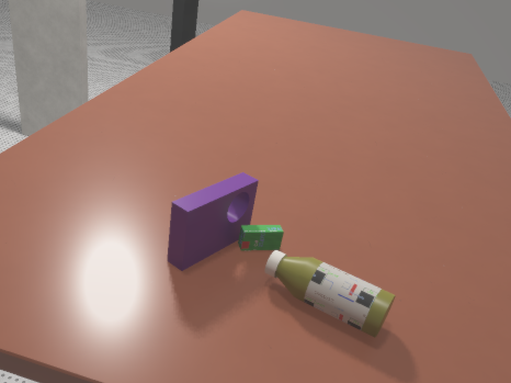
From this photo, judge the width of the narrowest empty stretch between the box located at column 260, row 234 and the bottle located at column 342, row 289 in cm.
4.5
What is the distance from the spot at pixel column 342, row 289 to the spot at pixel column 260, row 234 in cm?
14.1
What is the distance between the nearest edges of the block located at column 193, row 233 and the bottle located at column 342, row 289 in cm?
7.2
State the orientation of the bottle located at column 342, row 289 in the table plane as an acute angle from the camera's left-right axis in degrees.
30
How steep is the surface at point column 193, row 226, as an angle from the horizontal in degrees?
90
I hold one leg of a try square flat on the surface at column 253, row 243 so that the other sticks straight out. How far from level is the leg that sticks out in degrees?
0
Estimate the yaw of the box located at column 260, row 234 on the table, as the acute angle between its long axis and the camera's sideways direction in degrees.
15
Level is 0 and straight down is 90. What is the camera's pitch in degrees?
28
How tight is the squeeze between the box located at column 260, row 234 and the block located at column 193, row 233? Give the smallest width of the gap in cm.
0.5
